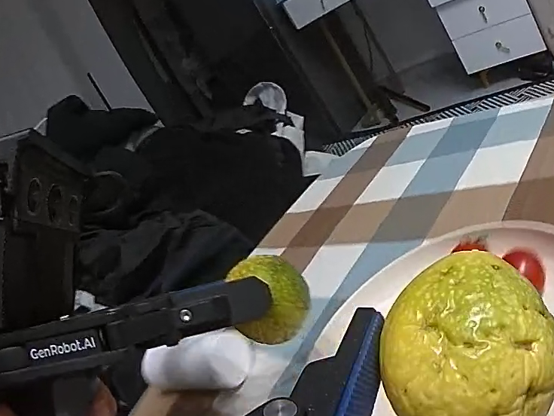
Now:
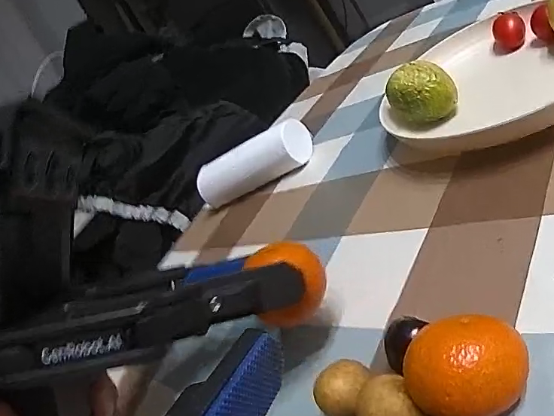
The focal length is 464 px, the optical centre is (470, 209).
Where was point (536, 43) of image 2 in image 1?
hidden
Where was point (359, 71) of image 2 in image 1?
[325, 224]
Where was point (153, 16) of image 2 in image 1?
[179, 49]
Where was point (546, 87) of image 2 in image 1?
hidden
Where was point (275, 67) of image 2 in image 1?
[265, 157]
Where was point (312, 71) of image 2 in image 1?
[309, 156]
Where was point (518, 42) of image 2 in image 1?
hidden
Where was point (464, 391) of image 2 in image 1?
out of view
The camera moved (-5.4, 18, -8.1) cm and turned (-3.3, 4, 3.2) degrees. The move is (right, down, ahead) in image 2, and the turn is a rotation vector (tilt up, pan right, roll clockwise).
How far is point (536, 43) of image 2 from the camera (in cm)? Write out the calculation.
Same point in image 1: hidden, so can't triangulate
Depth by eye ≈ 38.1 cm
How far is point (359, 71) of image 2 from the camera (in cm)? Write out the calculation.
Same point in image 1: (325, 224)
Lens distortion: too large to triangulate
Depth by eye ≈ 58.1 cm
